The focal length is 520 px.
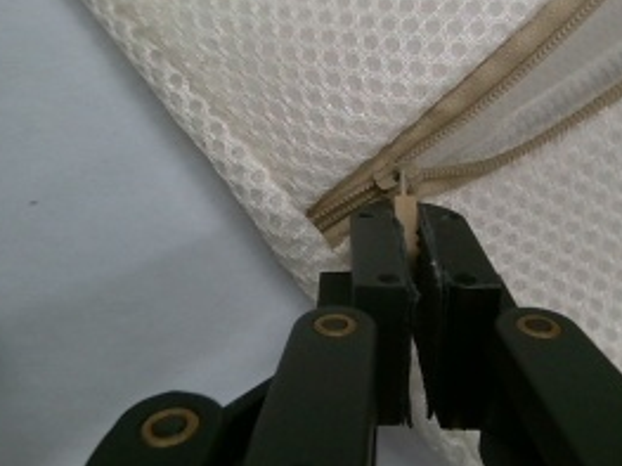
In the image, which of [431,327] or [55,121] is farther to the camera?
[55,121]

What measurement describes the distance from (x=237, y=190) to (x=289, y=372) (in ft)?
0.19

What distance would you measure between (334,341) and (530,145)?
0.08m

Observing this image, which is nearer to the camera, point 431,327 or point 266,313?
point 431,327

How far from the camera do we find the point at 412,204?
0.10 metres

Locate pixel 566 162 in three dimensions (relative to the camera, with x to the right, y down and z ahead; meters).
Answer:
(0.065, -0.018, 0.125)

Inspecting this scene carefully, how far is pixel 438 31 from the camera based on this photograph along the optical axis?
124 millimetres

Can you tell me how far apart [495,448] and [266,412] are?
0.123 ft

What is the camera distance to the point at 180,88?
0.377ft

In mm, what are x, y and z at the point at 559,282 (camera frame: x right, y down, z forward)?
(56, 11, 111)

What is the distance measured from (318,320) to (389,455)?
5.4 cm

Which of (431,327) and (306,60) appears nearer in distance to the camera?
(431,327)

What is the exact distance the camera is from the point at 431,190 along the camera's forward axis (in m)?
0.11

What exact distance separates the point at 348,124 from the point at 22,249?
7.0 centimetres

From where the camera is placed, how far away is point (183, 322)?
0.11 meters

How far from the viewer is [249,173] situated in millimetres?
111

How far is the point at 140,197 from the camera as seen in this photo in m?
0.11

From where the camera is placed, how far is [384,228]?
0.306ft

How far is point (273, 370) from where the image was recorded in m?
0.11

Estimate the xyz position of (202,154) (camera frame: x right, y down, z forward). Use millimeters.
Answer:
(-24, -17, 118)

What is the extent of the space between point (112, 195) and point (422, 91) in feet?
0.23
